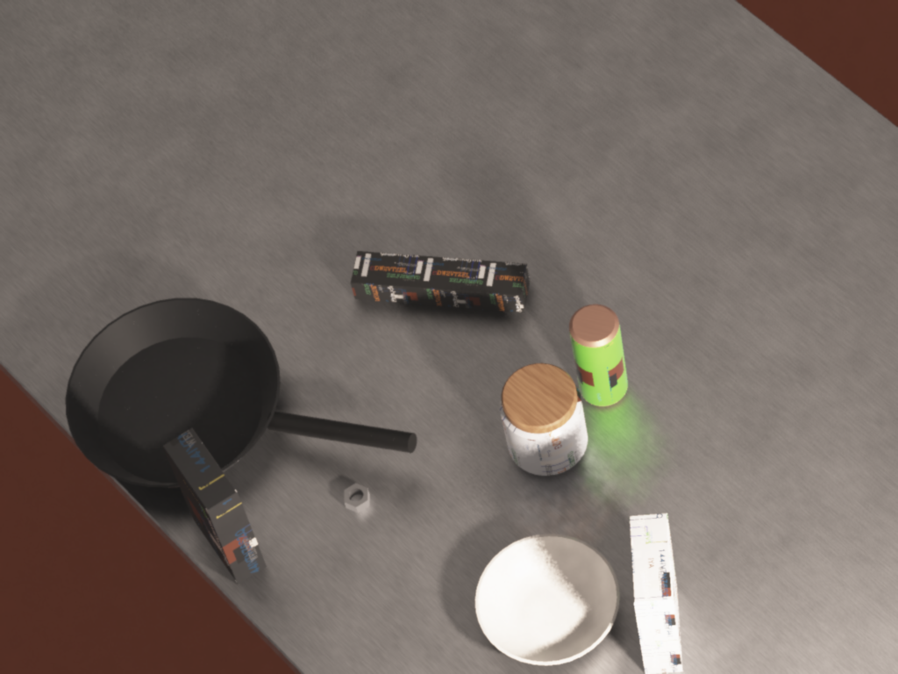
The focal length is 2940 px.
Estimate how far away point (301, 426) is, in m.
3.180
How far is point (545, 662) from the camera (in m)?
3.014
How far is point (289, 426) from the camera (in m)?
3.186
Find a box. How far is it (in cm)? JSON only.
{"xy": [215, 505], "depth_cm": 300.4}
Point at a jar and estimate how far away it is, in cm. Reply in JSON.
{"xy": [543, 419], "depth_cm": 308.3}
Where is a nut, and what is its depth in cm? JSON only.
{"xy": [353, 491], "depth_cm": 317.9}
